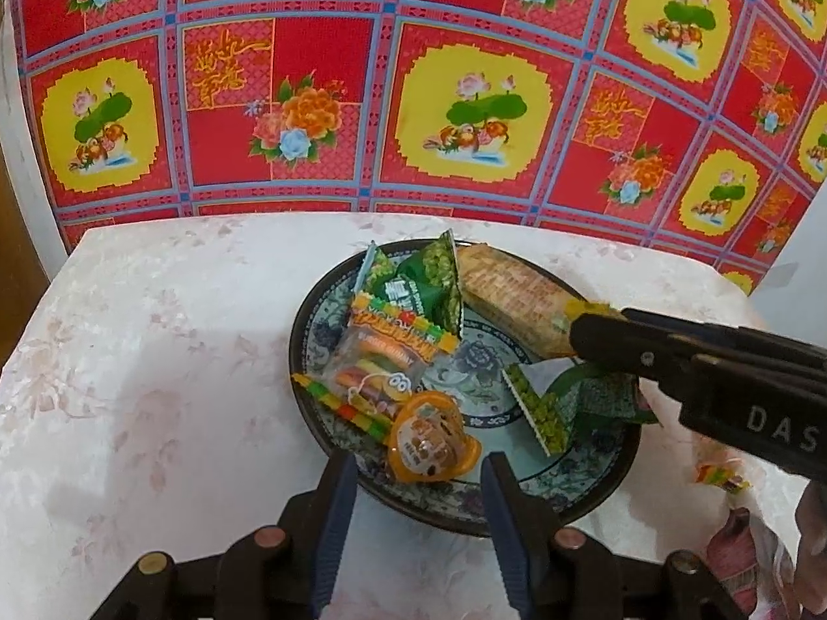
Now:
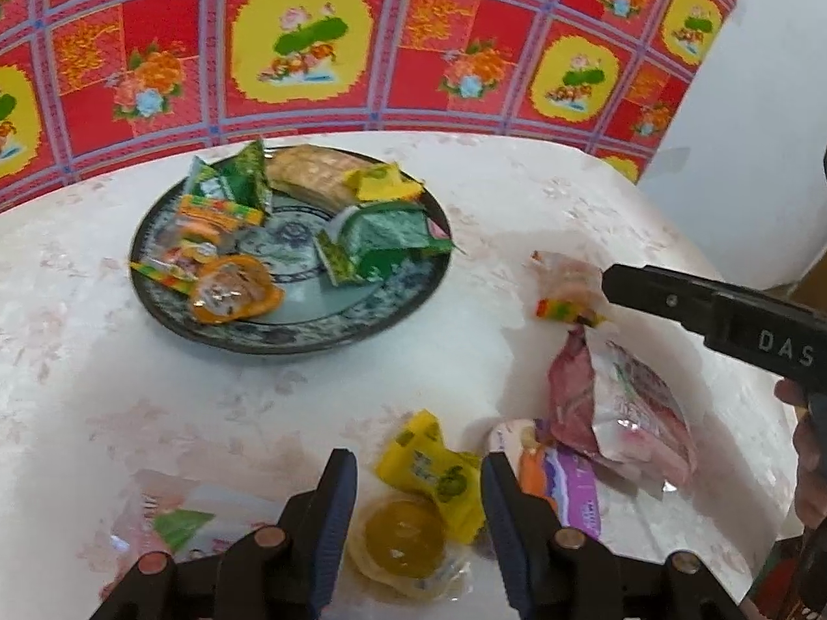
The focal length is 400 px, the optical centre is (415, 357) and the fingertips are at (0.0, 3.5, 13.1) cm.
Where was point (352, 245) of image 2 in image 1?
[568, 411]
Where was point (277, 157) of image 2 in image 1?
[458, 258]
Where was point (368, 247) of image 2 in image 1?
[579, 412]
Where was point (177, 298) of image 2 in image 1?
[354, 433]
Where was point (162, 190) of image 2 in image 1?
[321, 270]
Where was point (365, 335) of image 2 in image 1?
[574, 516]
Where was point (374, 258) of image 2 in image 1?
[579, 421]
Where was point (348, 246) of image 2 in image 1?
[562, 410]
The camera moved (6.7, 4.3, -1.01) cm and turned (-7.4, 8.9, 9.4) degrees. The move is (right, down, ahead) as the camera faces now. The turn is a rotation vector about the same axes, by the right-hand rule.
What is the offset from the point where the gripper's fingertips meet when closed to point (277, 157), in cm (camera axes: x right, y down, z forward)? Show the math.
In image 1: (458, 258)
Lens distortion: too large to triangulate
Depth by eye ~ 22.3 cm
Right of the camera ~ -8.8 cm
Down from the camera ~ -12.9 cm
From the fingertips = (right, down, depth) - fingertips = (-8.8, -12.9, 22.3) - (0.0, 3.5, 13.1) = (-8.8, -16.4, 9.2) cm
Would the fingertips close on that exact spot? no
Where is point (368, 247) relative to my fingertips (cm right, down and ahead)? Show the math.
In image 1: (579, 412)
Lens distortion: too large to triangulate
Depth by eye ~ 17.9 cm
Right of the camera ~ -2.2 cm
Down from the camera ~ -5.1 cm
From the fingertips = (right, down, depth) - fingertips = (-2.2, -5.1, 17.9) - (0.0, 3.5, 13.1) = (-2.2, -8.6, 4.8) cm
Would the fingertips close on that exact spot? no
